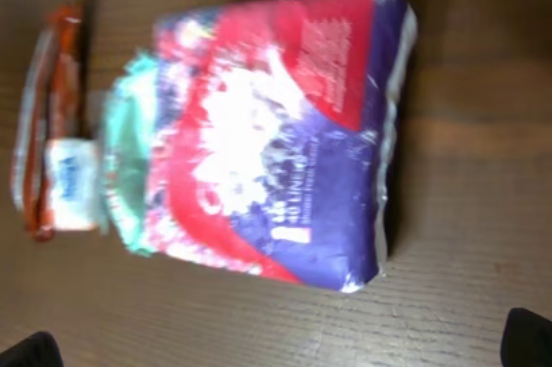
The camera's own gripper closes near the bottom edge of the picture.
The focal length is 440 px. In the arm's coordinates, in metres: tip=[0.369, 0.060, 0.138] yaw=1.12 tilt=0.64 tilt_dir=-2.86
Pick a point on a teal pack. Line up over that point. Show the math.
Teal pack: at (130, 100)
Spot straight below the gripper: (395, 275)
Error right in the image ≈ -0.131 m
Error up in the image ≈ 0.092 m
Image right, in the arm's axes = (cos(yaw), sin(yaw)) = (cos(1.12), sin(1.12)) = (0.436, 0.900)
Image up, in the arm's axes = (-sin(yaw), cos(yaw)) = (-0.900, 0.436)
Move = error right × image right + error up × image up = -0.131 × (0.436, 0.900) + 0.092 × (-0.900, 0.436) = (-0.140, -0.078) m
Target = tip + move = (0.369, 0.060) + (-0.140, -0.078) = (0.229, -0.018) m
Length of the move = √((-0.140)² + (-0.078)²) = 0.160 m
Already lined up (within 0.02 m)? 0.160 ≥ 0.02, so no
